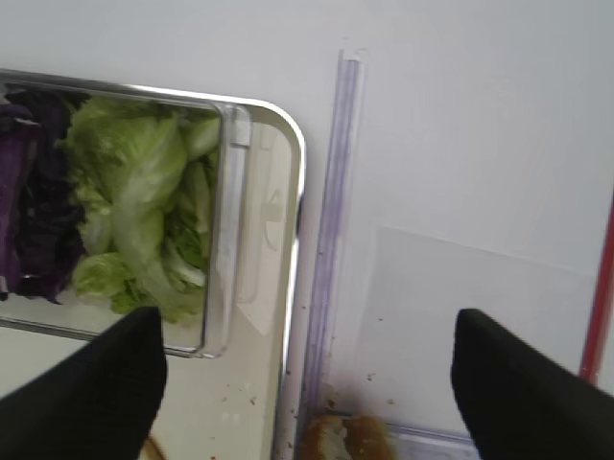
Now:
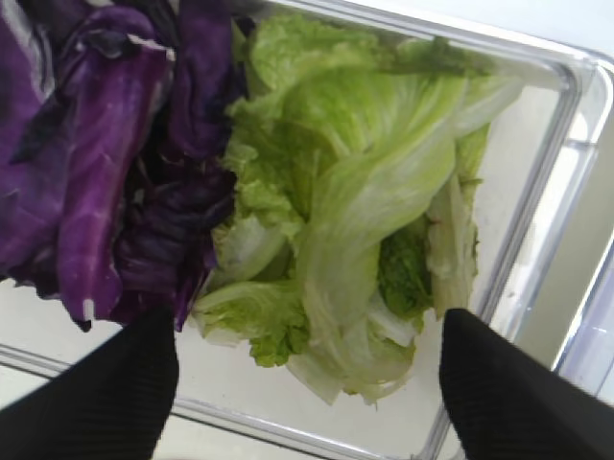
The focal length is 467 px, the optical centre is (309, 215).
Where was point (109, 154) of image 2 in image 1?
[6, 184]
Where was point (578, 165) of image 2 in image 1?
[294, 164]
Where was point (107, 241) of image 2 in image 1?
[9, 237]
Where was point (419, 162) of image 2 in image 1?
[157, 162]
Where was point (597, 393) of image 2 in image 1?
[347, 311]
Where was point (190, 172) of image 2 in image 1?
[57, 192]
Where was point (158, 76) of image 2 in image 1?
[33, 138]
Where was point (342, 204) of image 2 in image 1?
[122, 190]
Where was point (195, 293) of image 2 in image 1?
[71, 270]
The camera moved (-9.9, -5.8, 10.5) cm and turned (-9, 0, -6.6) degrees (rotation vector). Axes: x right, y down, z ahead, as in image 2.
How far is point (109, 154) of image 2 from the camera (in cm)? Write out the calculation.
In image 1: (6, 184)
Lens distortion: small
With the camera's turn undone = (6, 184) rotated by (9, 0, 6.6) degrees = (7, 73)
Disparity in x = 7 − 109 = -102 px
Pixels from centre = 7 − 309 = -302 px
Depth = (focal length × move right − pixels from centre × move ahead) ÷ disparity = (467 × (-9.9) − (-302) × 10.5) ÷ (-102) = (-4623.3 − (-3171)) ÷ (-102) = -1452.3 ÷ (-102) = 14.2 cm
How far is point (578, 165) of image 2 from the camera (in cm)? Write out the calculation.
In image 1: (294, 164)
Lens distortion: small
With the camera's turn undone = (294, 164) rotated by (9, 0, 6.6) degrees = (304, 87)
Disparity in x = 304 − 578 = -274 px
Pixels from centre = 304 − 309 = -5 px
Depth = (focal length × move right − pixels from centre × move ahead) ÷ disparity = (467 × (-9.9) − (-5) × 10.5) ÷ (-274) = (-4623.3 − (-52.5)) ÷ (-274) = -4570.8 ÷ (-274) = 16.7 cm
